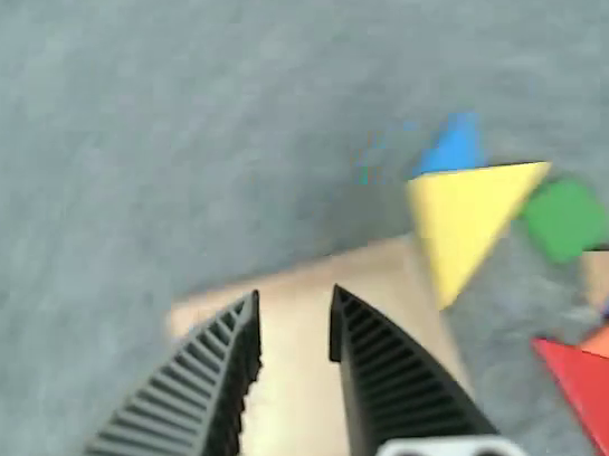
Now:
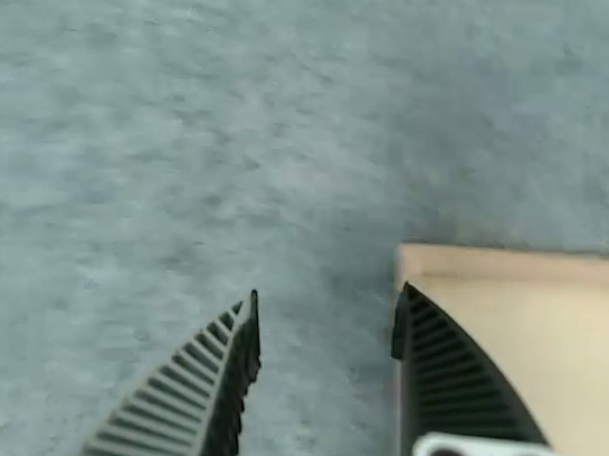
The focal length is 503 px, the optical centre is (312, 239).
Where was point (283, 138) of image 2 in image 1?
[50, 254]
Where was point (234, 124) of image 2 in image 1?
[6, 258]
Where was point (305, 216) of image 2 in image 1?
[89, 310]
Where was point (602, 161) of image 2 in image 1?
[319, 175]
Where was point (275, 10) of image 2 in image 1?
[11, 152]
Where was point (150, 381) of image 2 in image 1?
on the gripper
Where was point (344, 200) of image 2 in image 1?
[118, 285]
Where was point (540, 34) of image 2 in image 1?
[238, 90]
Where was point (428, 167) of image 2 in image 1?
[179, 232]
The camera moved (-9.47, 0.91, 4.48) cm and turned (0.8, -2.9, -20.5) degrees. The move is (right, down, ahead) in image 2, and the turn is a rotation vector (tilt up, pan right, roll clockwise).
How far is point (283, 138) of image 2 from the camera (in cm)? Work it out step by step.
Same point in image 1: (50, 254)
Lens distortion: small
Without the rotation = (50, 254) rotated by (-0.8, 2.9, 20.5) degrees = (91, 174)
Shift in x = 91 − 283 = -192 px
Pixels from centre = 91 − 312 = -221 px
Depth = (focal length × move right − pixels from centre × move ahead) / shift = (503 × (-9.47) − (-221) × 4.48) / (-192) = (-4763.41 − (-990.08)) / (-192) = -3773.33 / (-192) = 19.7 cm
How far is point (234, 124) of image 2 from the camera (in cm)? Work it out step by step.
Same point in image 1: (6, 258)
Lens distortion: small
Without the rotation = (6, 258) rotated by (-0.8, 2.9, 20.5) degrees = (51, 163)
Shift in x = 51 − 234 = -183 px
Pixels from centre = 51 − 312 = -261 px
Depth = (focal length × move right − pixels from centre × move ahead) / shift = (503 × (-9.47) − (-261) × 4.48) / (-183) = (-4763.41 − (-1169.28)) / (-183) = -3594.13 / (-183) = 19.6 cm
